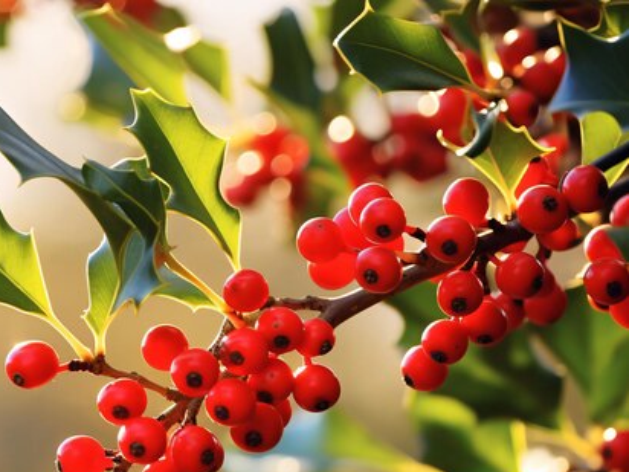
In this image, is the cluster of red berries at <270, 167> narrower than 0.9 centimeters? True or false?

false

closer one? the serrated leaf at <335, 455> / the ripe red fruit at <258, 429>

the ripe red fruit

